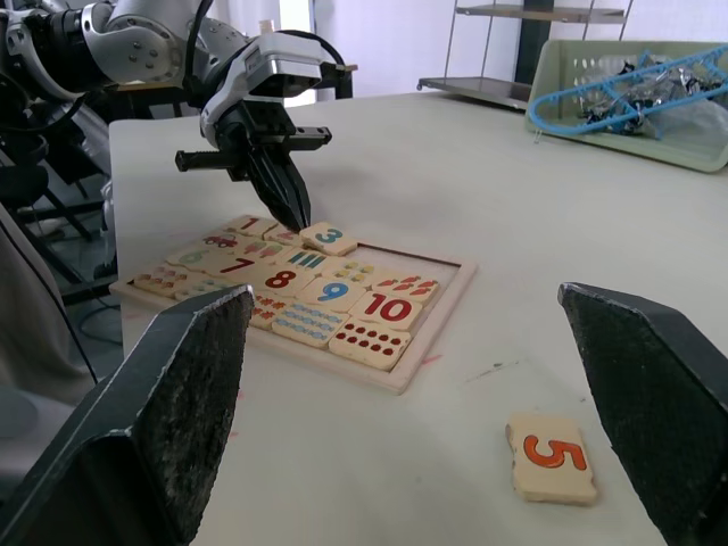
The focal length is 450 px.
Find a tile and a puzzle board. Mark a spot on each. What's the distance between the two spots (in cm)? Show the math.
Tile: at (375, 346), depth ≈ 21.8 cm
Puzzle board: at (312, 296), depth ≈ 25.9 cm
Gap in the image plane ≈ 4.2 cm
Depth gap = 25.9 - 21.8 = 4.1 cm
Straight-line distance = √(gap in the image plane² + depth gap²) = √(4.2² + 4.1²) = 5.9 cm
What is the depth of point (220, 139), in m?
0.332
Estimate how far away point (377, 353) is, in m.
0.214
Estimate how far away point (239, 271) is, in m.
0.287
